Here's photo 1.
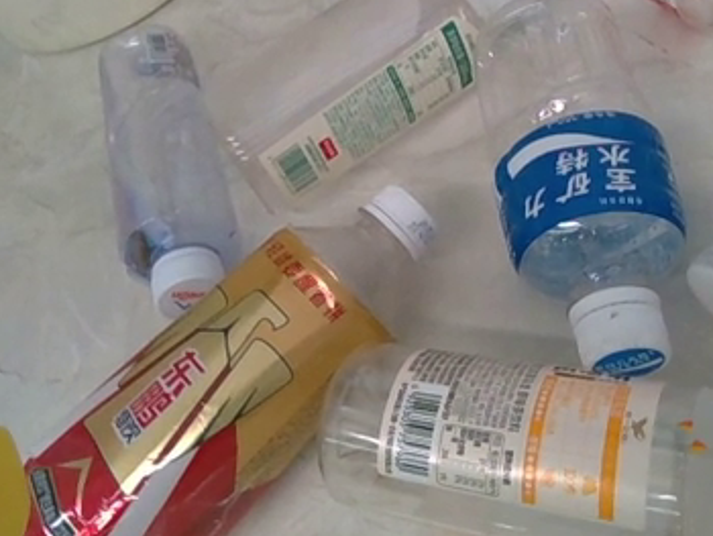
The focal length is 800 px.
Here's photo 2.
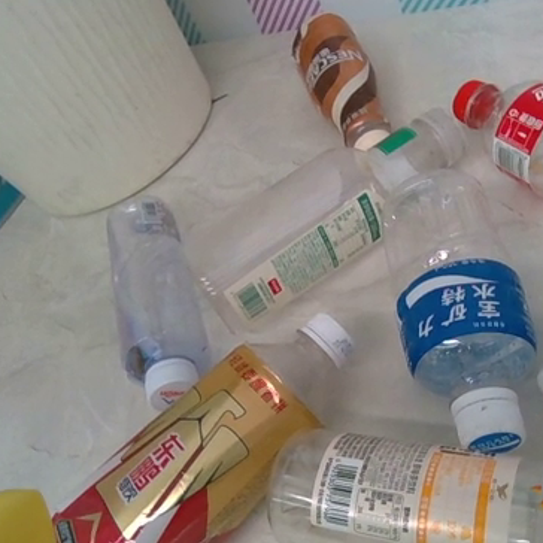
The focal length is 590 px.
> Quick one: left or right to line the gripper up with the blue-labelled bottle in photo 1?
right
